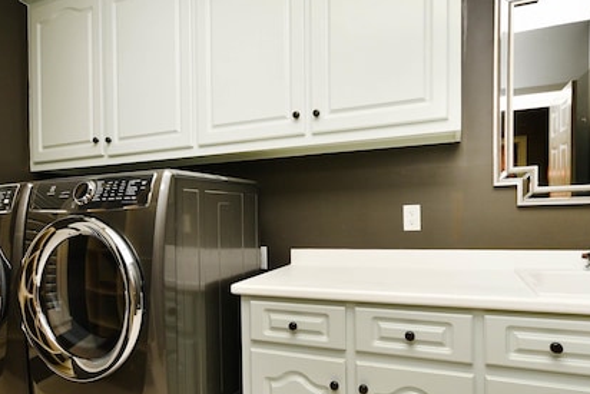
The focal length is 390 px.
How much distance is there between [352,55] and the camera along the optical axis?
155cm

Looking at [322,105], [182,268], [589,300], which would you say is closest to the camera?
[589,300]

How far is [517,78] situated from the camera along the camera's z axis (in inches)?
64.5

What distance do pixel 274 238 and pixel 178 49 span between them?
99 centimetres

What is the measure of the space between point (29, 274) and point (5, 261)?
6.9 inches

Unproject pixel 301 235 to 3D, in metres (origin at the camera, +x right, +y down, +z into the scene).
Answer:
(0.03, 0.20, 1.94)

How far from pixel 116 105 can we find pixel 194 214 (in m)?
0.89

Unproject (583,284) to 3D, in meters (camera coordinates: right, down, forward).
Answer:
(1.05, 0.32, 1.45)

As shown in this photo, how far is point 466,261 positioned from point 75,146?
1.96 meters

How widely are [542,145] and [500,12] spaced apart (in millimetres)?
565

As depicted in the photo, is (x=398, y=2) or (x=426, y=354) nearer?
(x=426, y=354)

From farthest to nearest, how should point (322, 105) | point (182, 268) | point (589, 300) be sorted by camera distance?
1. point (322, 105)
2. point (182, 268)
3. point (589, 300)

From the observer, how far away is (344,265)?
182 cm

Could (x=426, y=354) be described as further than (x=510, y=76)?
No

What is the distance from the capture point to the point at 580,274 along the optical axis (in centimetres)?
145

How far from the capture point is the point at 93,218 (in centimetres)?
129

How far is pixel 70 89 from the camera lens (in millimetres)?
2034

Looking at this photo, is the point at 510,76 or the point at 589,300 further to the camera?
the point at 510,76

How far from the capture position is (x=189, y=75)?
1.77 meters

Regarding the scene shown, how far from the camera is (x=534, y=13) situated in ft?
5.34

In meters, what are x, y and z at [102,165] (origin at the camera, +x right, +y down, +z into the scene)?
(-0.99, -0.16, 2.00)

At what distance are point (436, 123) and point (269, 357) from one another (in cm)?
103

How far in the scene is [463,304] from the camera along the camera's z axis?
113 centimetres
